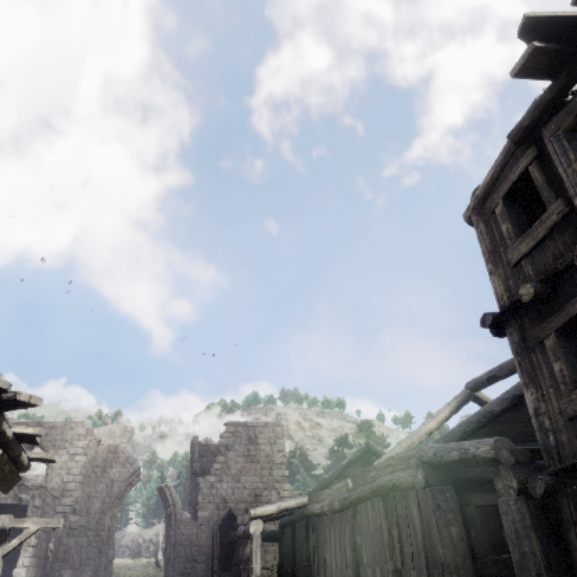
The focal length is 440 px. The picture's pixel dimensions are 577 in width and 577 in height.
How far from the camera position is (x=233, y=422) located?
98.8ft

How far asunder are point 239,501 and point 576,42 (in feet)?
89.8

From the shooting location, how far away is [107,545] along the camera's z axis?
23.5 m

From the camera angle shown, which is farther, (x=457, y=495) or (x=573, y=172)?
(x=457, y=495)

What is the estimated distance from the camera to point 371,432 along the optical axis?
213ft

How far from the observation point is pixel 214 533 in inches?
1012

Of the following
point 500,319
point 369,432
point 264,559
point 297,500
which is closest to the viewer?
point 500,319

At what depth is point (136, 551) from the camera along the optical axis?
200ft

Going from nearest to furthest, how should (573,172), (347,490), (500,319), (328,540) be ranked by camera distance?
(573,172)
(500,319)
(347,490)
(328,540)

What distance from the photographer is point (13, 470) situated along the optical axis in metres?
8.31

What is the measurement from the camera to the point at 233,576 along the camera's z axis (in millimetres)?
19191

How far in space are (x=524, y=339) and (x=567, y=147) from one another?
3.07 metres

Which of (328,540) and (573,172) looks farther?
(328,540)

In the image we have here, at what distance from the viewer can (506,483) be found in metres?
7.50

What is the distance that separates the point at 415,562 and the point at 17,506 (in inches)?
788

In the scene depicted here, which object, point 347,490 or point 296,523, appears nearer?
point 347,490

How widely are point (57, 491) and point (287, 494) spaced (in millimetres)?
14343

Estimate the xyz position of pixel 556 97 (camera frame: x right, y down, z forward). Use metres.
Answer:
(4.13, -2.94, 7.80)

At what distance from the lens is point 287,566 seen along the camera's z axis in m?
19.1

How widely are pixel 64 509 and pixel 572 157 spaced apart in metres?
27.9

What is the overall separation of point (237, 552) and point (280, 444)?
35.7 ft

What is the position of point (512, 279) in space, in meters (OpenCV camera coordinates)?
(3.96, -0.11, 8.60)

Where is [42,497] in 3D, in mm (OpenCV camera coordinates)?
(-12598, 10681, 20533)
